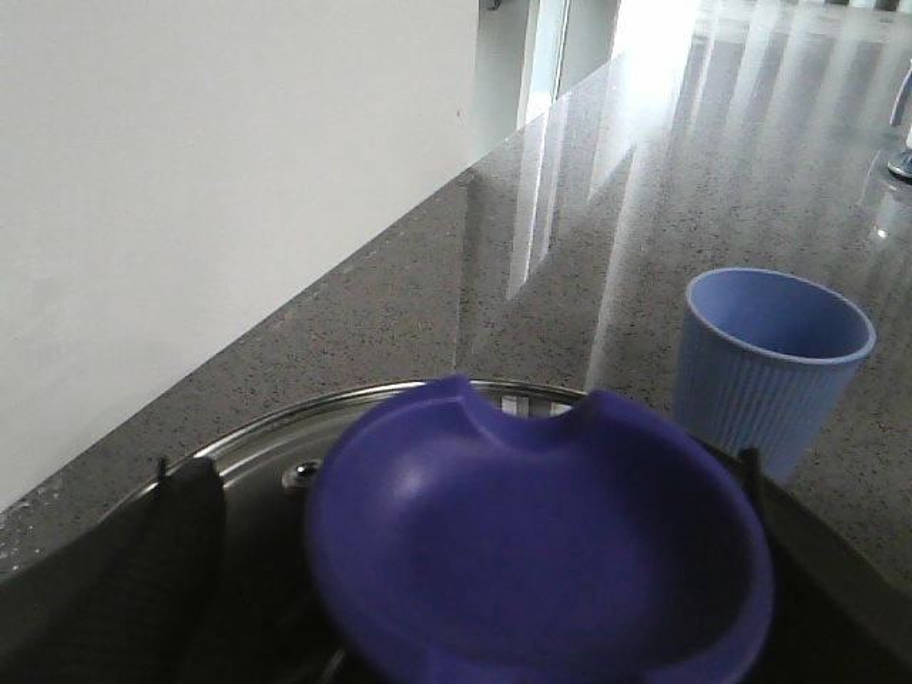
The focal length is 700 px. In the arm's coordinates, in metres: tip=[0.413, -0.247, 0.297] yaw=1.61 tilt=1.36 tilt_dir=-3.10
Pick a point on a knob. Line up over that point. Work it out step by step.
Knob: pixel (542, 547)
Going straight down, the gripper lands at: (454, 513)
Offset right in the image: about 0.011 m
Offset up in the image: about -0.018 m
Image right, in the arm's axes = (cos(yaw), sin(yaw)) = (cos(1.61), sin(1.61)) = (-0.039, 0.999)
Image up, in the arm's axes = (-sin(yaw), cos(yaw)) = (-0.999, -0.039)
Move = offset right * image right + offset up * image up = 0.011 * (-0.039, 0.999) + (-0.018) * (-0.999, -0.039) = (0.018, 0.012) m
New position = tip + move = (0.413, -0.247) + (0.018, 0.012) = (0.431, -0.235) m
Length of the move = sqrt(0.018^2 + 0.012^2) = 0.022 m
Lined up before moving (within 0.02 m)? 0.022 >= 0.02, so no
